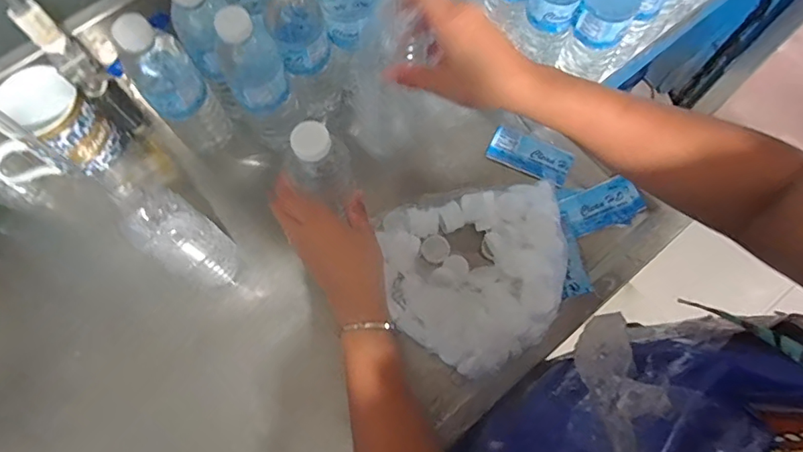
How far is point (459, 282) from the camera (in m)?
0.508
